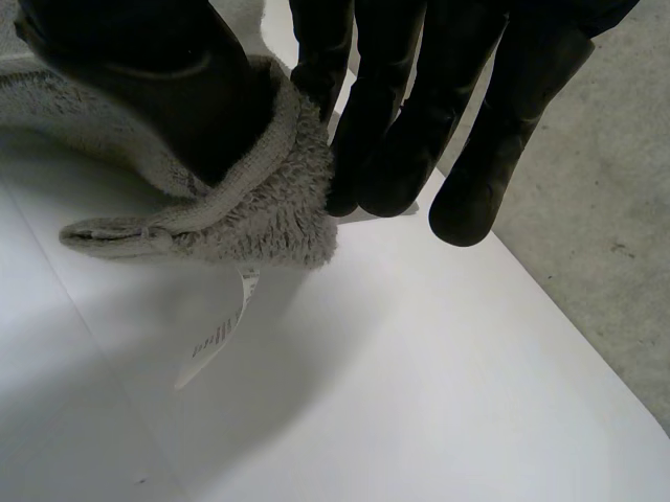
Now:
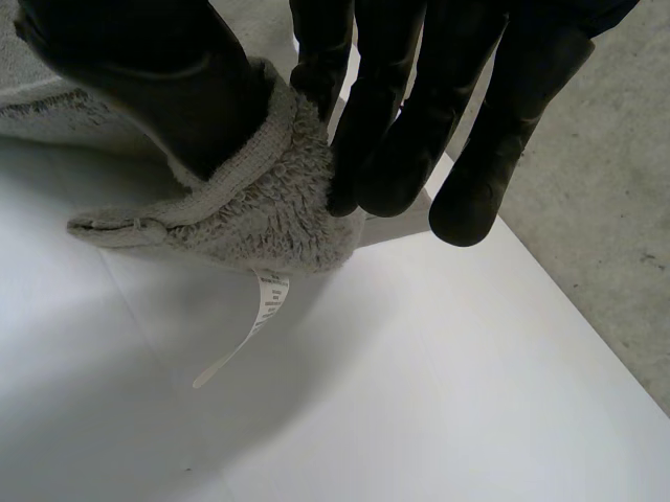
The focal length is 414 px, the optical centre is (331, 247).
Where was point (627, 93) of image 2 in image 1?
[593, 85]
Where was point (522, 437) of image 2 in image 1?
[504, 430]
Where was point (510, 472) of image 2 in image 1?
[492, 466]
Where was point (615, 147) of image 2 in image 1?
[583, 139]
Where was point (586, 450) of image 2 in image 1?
[567, 439]
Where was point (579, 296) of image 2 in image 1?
[554, 287]
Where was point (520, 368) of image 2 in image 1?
[499, 360]
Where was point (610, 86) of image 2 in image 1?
[577, 78]
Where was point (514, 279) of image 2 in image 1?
[490, 272]
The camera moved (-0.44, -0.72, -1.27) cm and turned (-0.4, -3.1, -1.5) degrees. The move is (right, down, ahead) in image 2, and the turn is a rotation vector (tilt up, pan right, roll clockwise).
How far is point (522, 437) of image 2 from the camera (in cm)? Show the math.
Match in image 1: (504, 430)
Lens distortion: small
Without the rotation = (504, 430) rotated by (0.4, 3.1, 1.5) degrees = (525, 436)
Shift in x = 525 - 522 = 3 px, too small to triangulate
Estimated depth ~ 29.7 cm
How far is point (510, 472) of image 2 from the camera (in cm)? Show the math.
Match in image 1: (492, 466)
Lens distortion: small
Without the rotation = (492, 466) rotated by (0.4, 3.1, 1.5) degrees = (512, 472)
Shift in x = 512 - 510 = 2 px, too small to triangulate
Estimated depth ~ 26.5 cm
